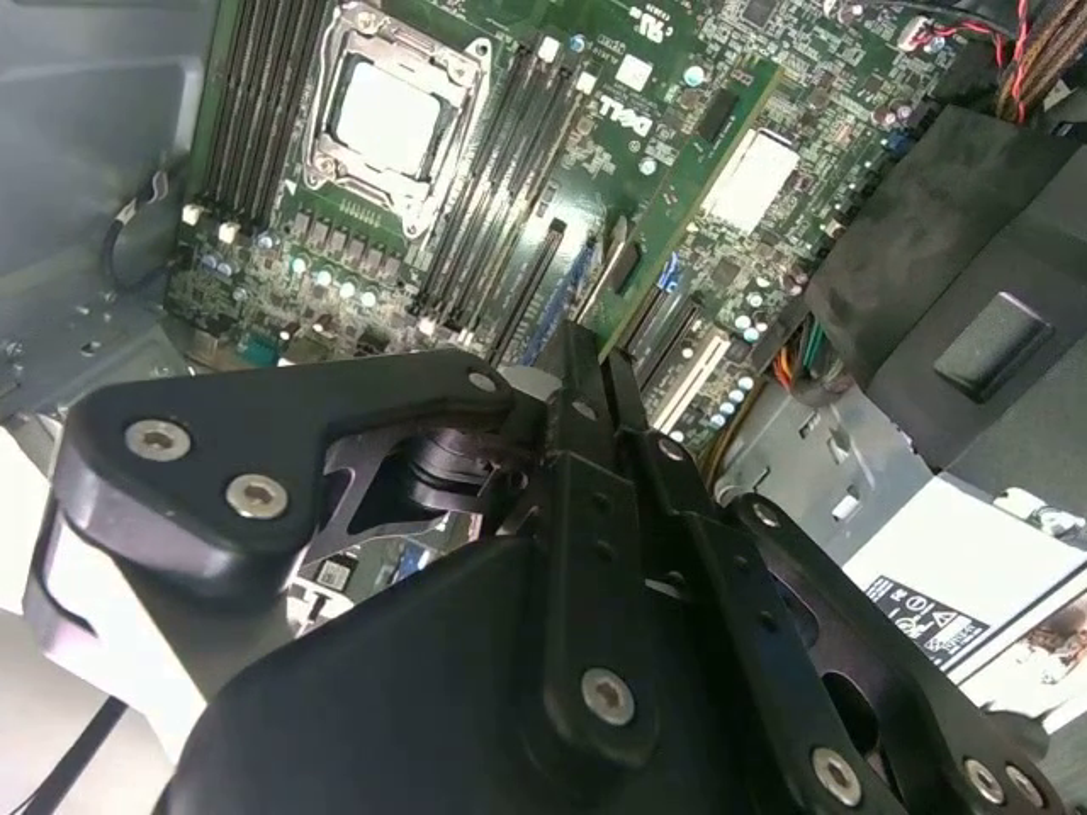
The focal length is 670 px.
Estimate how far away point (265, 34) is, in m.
0.311
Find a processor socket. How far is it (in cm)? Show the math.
Pixel: (398, 97)
Endpoints: (366, 199), (415, 31)
Apparent span = √((415 - 366)² + (199 - 31)²) = 175 px
Physical span ≈ 8.2 cm
Distance from the camera = focal length × physical span / apparent span = 670 × 8.2 / 175 = 31.4 cm
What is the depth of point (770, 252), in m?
0.336
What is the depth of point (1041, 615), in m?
0.245
